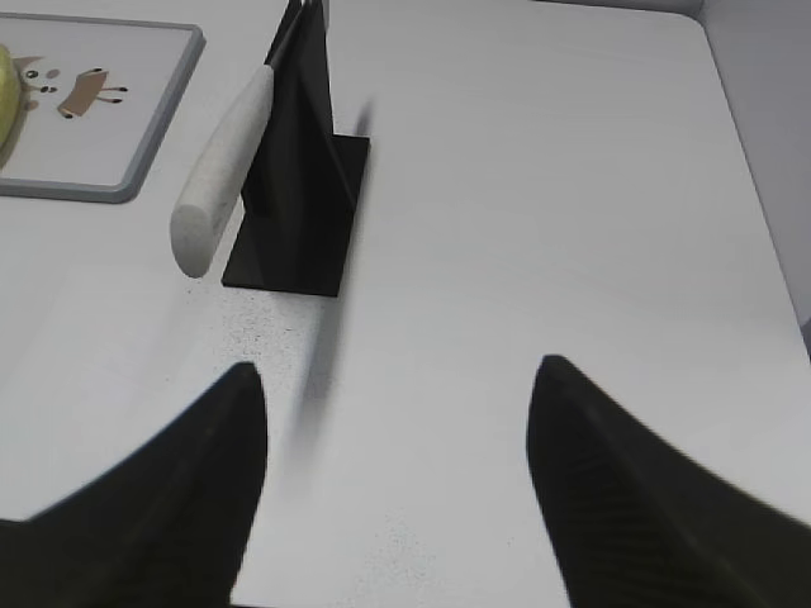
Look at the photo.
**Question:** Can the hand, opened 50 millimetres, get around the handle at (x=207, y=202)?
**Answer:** yep

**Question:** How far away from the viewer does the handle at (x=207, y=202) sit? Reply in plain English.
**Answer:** Along the camera's viewing axis, the handle at (x=207, y=202) is 26.2 centimetres out.

